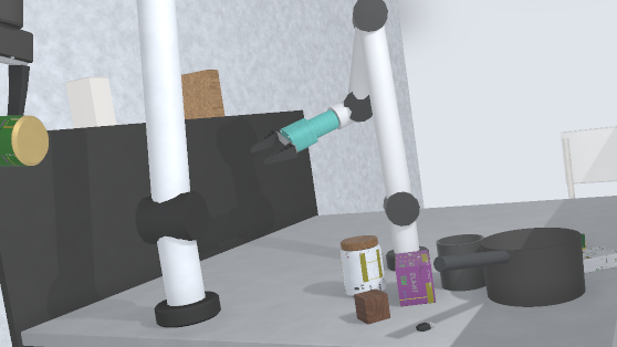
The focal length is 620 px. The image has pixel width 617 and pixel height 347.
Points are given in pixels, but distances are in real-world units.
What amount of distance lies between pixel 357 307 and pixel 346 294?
6.78 inches

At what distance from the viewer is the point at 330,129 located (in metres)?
1.402

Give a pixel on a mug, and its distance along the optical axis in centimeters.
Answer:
[463,276], 110.7 centimeters

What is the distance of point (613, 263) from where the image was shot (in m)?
1.100

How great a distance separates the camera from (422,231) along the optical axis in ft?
5.698

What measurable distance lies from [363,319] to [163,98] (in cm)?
56.1

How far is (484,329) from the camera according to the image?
90.0cm

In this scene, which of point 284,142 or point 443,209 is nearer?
point 284,142

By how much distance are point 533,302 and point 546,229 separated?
0.182 m

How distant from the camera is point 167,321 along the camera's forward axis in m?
1.178

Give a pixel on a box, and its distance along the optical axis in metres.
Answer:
(415, 279), 1.070 metres

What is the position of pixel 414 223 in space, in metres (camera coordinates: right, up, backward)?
(0.232, -0.111, -1.337)

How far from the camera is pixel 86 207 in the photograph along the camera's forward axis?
1496 millimetres

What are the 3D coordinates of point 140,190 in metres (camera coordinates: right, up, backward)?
(-0.432, -0.045, -1.642)

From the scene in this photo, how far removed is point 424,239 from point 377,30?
23.76 inches

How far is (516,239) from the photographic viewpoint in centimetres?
111.4

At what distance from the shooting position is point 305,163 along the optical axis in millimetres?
2353

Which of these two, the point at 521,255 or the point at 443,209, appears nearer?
the point at 521,255

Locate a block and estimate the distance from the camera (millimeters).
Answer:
[372, 306], 1014 millimeters
